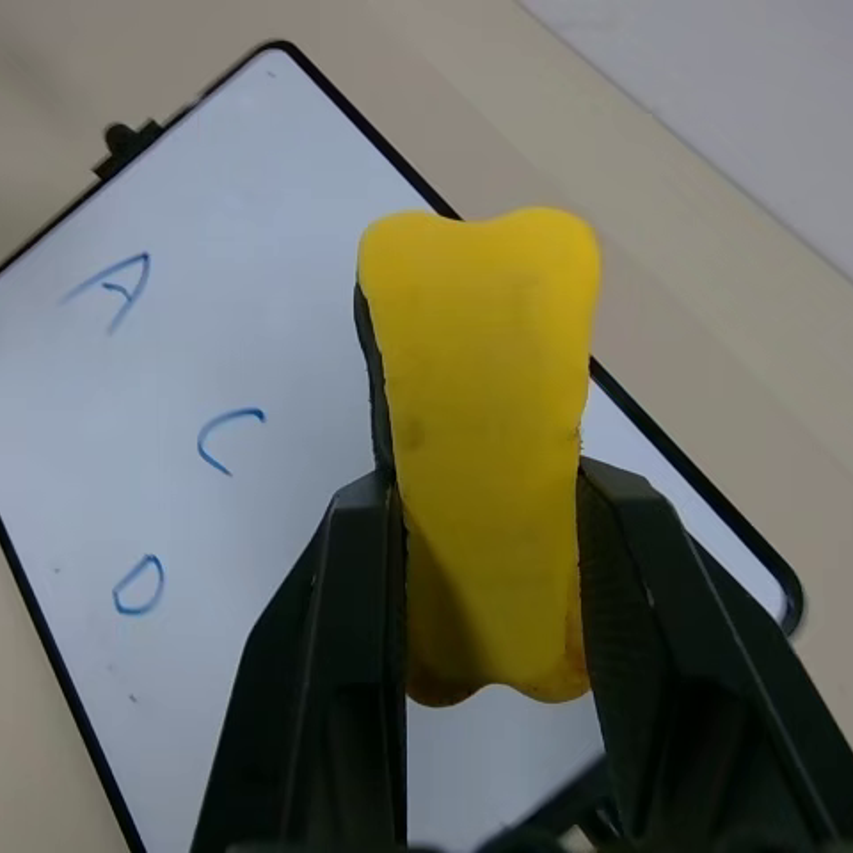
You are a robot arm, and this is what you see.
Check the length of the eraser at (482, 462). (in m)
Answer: It's about 0.061 m long.
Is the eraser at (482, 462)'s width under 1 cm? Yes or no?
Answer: no
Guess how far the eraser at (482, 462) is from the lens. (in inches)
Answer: About 3.5 in from the camera.
